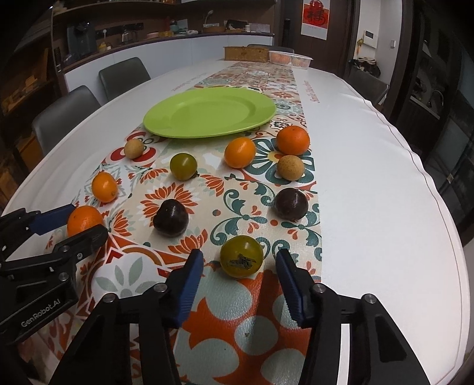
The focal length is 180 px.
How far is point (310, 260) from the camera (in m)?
0.131
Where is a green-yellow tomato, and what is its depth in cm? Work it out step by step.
Pixel: (241, 256)
Opposite edges: (219, 261), (263, 251)
Size in pixels = √((263 - 219)² + (261 - 251)²) = 45 px
Physical size ≈ 2.9 cm
Depth = focal length · physical size / size in pixels = 180 · 2.9 / 45 = 11.6 cm
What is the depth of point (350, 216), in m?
0.159
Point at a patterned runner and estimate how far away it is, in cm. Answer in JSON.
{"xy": [237, 310], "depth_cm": 10.8}
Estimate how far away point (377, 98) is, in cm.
44.2
